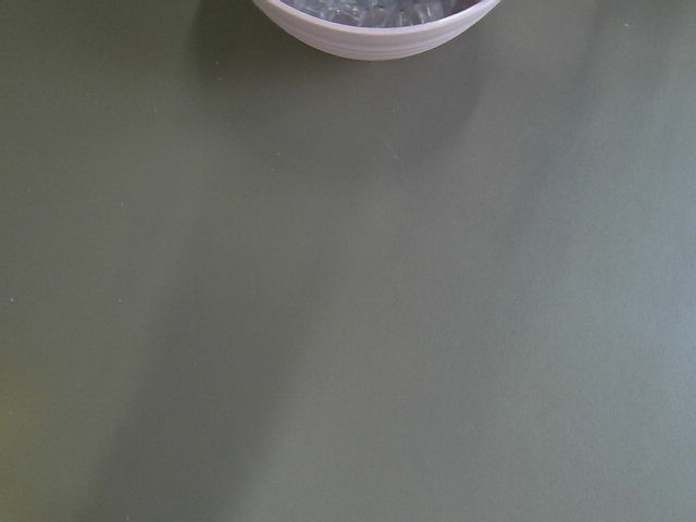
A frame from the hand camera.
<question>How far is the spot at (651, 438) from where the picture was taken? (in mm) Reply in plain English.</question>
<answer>Somewhere near 317 mm.</answer>
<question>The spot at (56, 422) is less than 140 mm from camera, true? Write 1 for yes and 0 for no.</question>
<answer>0</answer>
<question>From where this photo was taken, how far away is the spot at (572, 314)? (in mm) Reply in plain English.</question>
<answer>Around 325 mm.</answer>
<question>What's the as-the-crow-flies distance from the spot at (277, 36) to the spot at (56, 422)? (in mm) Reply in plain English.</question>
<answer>Somewhere around 293 mm.</answer>
